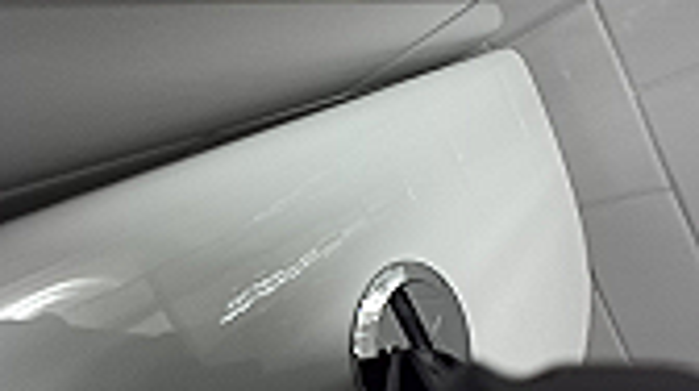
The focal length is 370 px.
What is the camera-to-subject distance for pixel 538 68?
33.3cm

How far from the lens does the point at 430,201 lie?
170 mm

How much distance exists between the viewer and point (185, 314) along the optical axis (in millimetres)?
96

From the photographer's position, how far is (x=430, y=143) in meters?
0.182

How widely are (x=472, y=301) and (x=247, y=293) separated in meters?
0.107

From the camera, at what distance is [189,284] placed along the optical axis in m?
0.098

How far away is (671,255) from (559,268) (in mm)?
152

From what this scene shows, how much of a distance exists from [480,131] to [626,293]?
0.247 meters

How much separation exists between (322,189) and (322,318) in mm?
44

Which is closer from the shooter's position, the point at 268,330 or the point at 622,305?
the point at 268,330

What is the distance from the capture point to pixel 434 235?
165 mm

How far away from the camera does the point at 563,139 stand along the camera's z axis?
13.24 inches

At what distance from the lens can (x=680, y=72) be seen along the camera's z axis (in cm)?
27.1

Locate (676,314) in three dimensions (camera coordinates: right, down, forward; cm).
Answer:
(28.4, 9.3, 31.7)

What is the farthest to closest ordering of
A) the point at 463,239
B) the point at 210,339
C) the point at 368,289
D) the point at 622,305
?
the point at 622,305 → the point at 463,239 → the point at 368,289 → the point at 210,339

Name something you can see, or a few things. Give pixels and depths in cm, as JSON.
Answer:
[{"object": "flush button", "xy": [438, 309], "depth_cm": 15.1}]

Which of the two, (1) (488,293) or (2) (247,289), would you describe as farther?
(1) (488,293)

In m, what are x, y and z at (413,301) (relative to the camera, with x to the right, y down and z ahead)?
(0.027, 0.037, 0.143)
